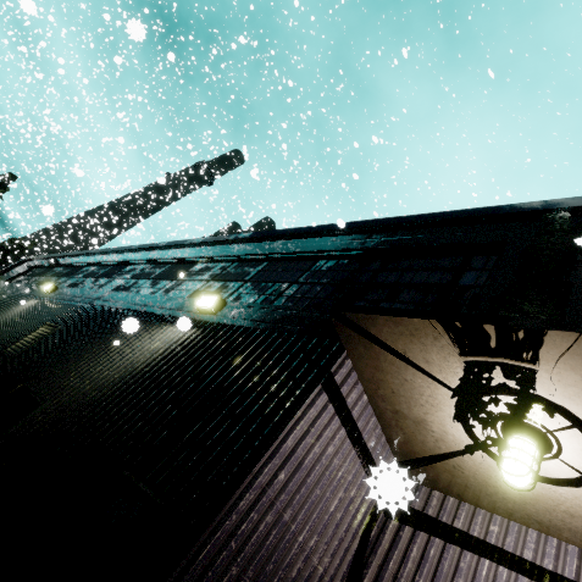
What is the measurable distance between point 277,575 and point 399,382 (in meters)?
1.86

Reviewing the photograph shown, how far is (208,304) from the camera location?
6128 millimetres

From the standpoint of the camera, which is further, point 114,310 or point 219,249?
point 219,249

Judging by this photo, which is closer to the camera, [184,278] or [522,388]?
[522,388]

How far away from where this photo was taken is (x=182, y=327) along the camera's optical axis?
3518mm

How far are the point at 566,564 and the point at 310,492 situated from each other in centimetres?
233

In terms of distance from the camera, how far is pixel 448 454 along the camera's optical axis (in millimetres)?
3920

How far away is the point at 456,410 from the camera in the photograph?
106 inches

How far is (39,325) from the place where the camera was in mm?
9843

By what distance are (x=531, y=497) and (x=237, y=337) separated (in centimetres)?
354

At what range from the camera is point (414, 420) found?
394 cm

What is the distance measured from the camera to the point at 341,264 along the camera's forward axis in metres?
6.13

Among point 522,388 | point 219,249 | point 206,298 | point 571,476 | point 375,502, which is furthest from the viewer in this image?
point 219,249

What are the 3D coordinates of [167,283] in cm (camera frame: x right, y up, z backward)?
(-272, 19, -907)

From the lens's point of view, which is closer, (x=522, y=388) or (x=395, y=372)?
(x=522, y=388)

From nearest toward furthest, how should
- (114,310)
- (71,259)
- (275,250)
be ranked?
(275,250) < (114,310) < (71,259)

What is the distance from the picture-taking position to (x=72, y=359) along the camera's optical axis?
275 inches

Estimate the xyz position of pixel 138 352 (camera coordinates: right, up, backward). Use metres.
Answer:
(-2.22, -0.88, -6.12)

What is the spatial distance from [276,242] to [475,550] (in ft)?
19.0

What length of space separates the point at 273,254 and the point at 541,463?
5.43 m

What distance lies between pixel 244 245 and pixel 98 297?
13.0 feet

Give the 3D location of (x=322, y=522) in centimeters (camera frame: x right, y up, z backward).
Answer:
(31, -213, -382)

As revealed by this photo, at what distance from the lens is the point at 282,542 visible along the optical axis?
3475 mm
